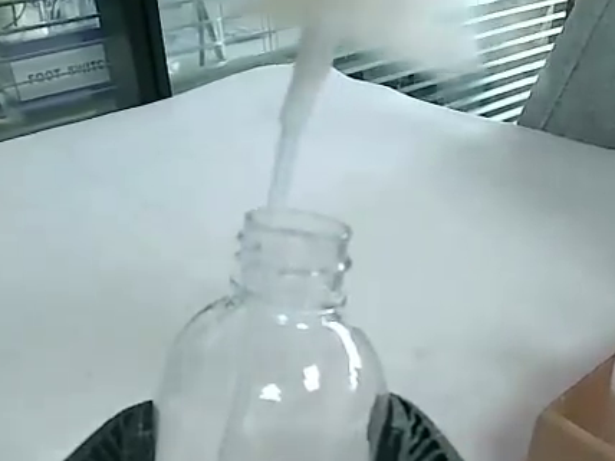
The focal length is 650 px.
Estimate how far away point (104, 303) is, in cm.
37.4
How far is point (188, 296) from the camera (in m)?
0.375
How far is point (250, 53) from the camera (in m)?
0.881
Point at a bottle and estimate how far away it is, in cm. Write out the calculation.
Pixel: (270, 401)
Opposite edges: (158, 434), (371, 454)
Apparent span = √((371 - 158)² + (454 - 434)²) = 214 px
Actual span ≈ 4.4 cm
Distance = focal length · actual span / apparent span = 650 · 4.4 / 214 = 13.4 cm
